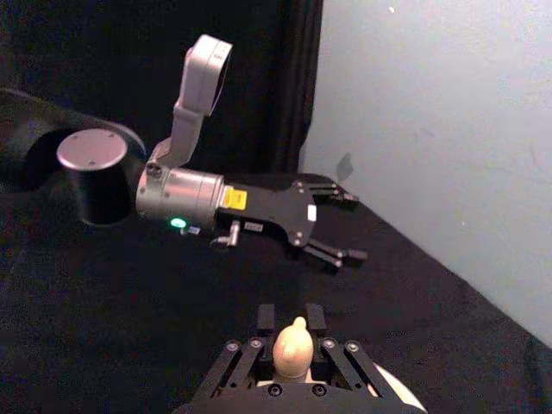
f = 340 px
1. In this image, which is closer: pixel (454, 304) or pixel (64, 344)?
Pixel (64, 344).
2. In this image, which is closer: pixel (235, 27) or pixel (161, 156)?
Pixel (161, 156).
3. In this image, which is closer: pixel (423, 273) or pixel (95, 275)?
Pixel (95, 275).
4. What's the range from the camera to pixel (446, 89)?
519 millimetres.
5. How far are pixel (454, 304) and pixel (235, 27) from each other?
753 millimetres.
